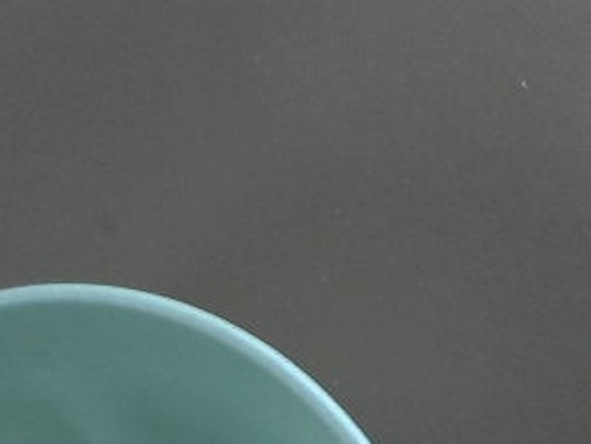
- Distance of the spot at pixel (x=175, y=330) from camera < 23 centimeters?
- Yes.
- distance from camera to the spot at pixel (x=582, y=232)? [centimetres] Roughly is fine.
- Roughly 20 centimeters from the viewpoint.
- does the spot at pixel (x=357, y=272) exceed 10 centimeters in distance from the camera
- Yes.
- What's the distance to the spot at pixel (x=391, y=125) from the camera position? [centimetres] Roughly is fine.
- It's 21 centimeters away.
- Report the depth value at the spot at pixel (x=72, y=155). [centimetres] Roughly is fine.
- The depth is 23 centimeters.
